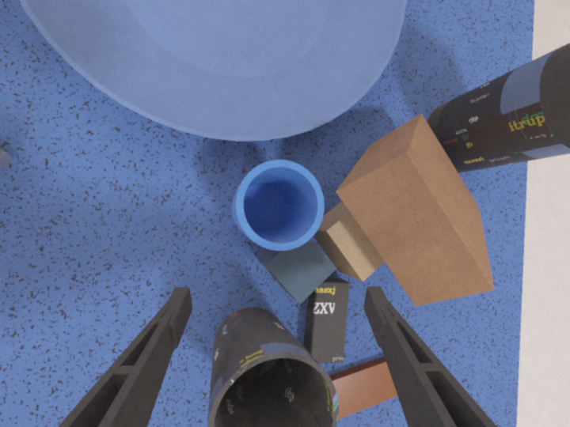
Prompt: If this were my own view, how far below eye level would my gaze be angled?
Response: about 75°

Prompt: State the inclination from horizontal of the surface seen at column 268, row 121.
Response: about 29°

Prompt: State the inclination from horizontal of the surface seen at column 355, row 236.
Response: about 0°

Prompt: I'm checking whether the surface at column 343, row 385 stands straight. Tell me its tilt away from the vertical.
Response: about 90°

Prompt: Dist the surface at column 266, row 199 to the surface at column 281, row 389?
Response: about 0.13m

